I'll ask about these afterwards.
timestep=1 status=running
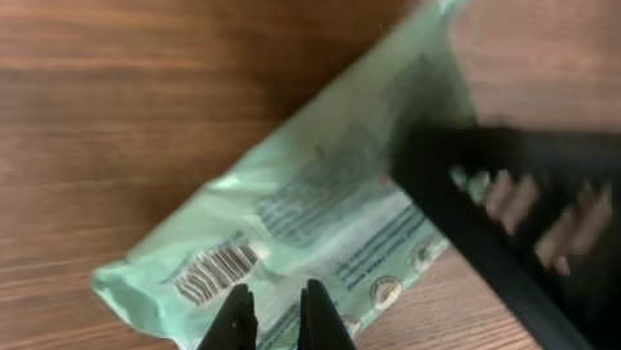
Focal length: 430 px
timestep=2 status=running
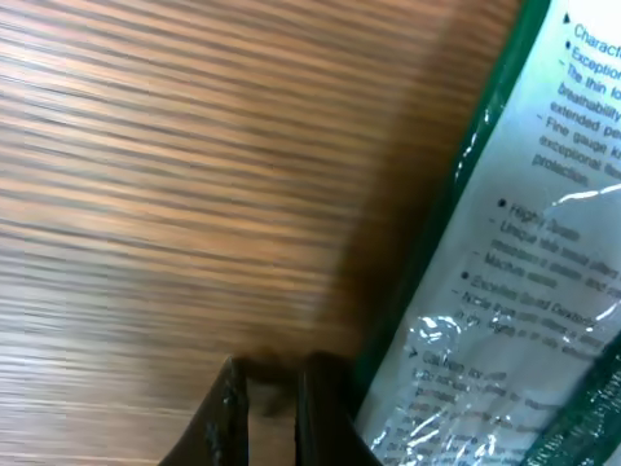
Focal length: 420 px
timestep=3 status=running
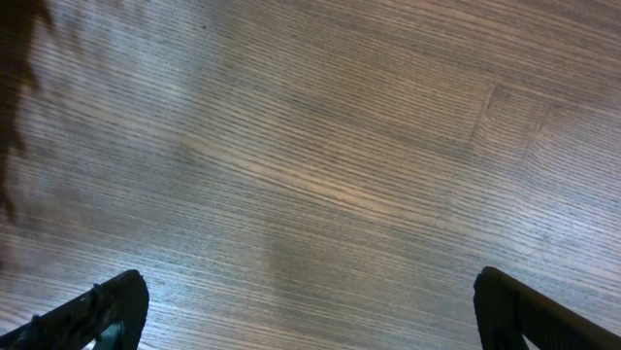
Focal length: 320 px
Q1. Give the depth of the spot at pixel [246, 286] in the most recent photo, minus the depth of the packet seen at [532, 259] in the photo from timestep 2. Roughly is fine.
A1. 9 cm

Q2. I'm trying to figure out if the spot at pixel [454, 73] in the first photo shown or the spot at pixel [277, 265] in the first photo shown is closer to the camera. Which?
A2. The spot at pixel [277, 265] in the first photo shown

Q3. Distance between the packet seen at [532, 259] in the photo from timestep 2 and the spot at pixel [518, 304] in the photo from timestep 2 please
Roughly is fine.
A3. 1 cm

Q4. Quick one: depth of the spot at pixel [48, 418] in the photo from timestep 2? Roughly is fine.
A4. 9 cm

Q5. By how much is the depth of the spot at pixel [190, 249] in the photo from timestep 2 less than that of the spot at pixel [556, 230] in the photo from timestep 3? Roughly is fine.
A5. 11 cm

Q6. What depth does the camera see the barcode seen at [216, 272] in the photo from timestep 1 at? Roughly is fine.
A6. 12 cm

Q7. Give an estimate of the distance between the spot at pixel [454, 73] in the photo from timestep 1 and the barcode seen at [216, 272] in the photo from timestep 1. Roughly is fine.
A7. 10 cm

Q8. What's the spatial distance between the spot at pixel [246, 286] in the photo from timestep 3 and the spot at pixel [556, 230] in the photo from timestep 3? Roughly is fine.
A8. 20 cm

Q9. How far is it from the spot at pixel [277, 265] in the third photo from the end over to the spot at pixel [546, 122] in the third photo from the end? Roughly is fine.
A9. 14 cm

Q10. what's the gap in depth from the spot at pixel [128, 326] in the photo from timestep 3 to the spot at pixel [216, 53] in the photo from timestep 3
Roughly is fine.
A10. 10 cm

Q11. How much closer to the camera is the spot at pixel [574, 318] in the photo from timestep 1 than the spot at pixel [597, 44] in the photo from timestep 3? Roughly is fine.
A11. 9 cm

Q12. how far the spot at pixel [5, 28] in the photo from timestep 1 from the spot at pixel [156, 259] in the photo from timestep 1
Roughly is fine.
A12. 7 cm

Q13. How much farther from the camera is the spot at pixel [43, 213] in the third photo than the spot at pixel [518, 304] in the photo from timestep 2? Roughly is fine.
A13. 8 cm

